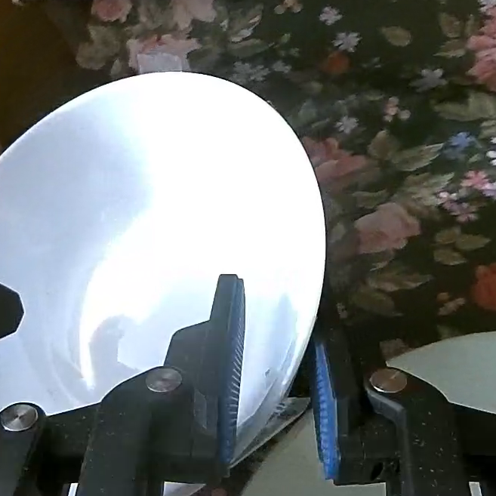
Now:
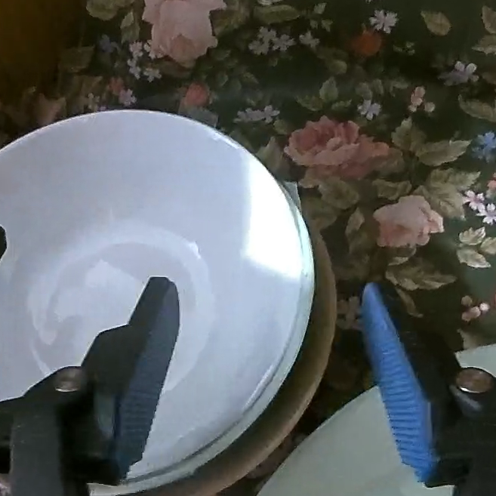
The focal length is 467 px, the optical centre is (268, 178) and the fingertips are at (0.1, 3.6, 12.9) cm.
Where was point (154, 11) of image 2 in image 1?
[137, 58]
